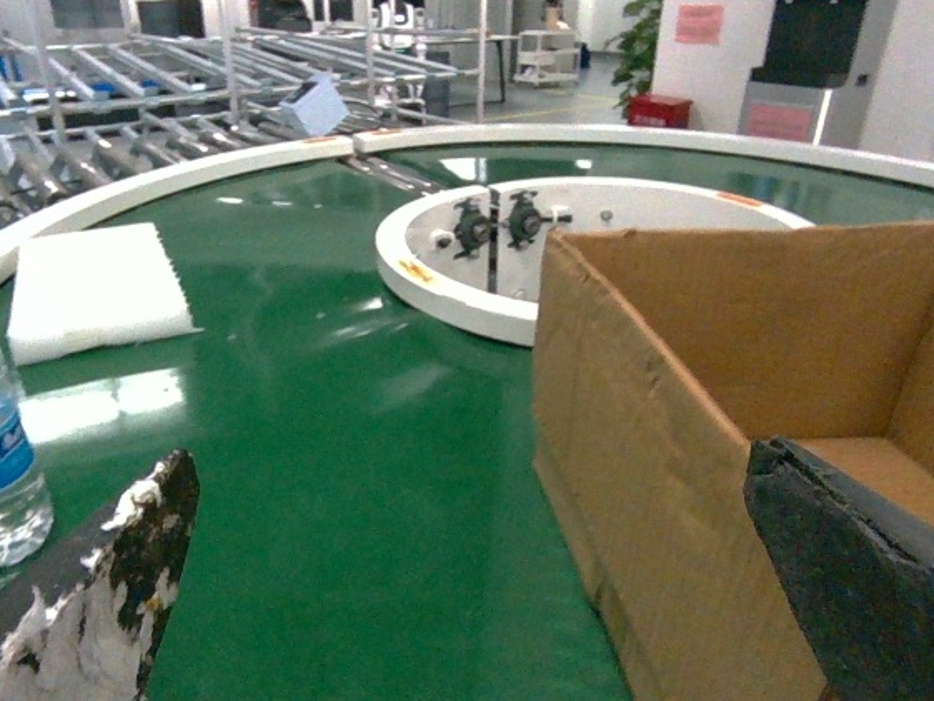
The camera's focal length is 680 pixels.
The cardboard box at (651, 408): still ahead of the fingertips after they advance 9in in the direction they face? -> no
State whether the cardboard box at (651, 408) appears left or right of the gripper. -> right
